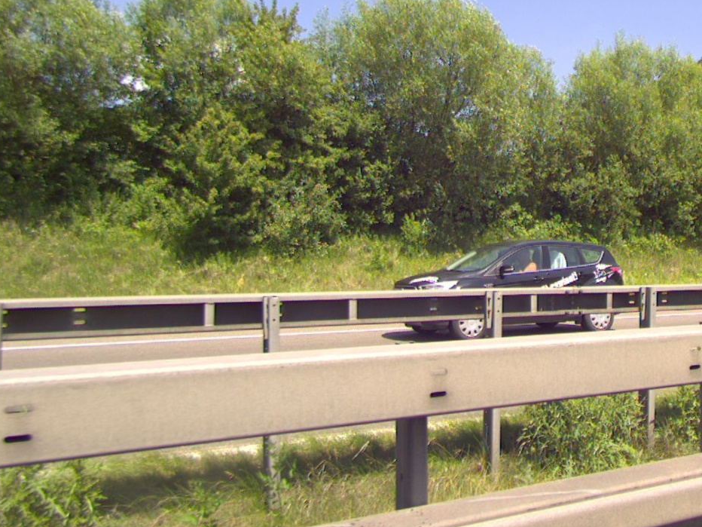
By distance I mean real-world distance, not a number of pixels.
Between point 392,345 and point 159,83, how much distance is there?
61.8 feet

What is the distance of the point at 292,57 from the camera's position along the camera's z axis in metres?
25.1

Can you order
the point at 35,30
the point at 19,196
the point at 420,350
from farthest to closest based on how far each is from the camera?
1. the point at 19,196
2. the point at 35,30
3. the point at 420,350

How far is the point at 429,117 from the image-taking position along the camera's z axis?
28.6 meters

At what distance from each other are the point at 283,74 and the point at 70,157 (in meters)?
7.32

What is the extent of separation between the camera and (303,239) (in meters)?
25.4

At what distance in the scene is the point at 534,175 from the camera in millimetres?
33871

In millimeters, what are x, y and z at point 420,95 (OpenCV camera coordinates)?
(2533, -5844, 26626)

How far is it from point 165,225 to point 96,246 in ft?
6.82

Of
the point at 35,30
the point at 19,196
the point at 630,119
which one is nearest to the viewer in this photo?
the point at 35,30

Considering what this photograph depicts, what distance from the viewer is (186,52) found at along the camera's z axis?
24.8 m

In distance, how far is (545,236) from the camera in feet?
96.7

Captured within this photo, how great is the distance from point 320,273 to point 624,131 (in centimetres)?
1670

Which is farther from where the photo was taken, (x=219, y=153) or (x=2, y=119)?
(x=2, y=119)

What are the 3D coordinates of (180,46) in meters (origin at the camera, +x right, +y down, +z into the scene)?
(-5.41, -6.76, 25.04)

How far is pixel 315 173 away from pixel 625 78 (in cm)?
1463

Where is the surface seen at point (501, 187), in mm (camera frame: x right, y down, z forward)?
(5810, -2828, 28095)

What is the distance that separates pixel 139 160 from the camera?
1087 inches

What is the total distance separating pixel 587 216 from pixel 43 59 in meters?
21.9

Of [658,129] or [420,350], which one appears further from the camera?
[658,129]

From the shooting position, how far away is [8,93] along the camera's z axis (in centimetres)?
2316

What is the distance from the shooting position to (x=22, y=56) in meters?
21.5
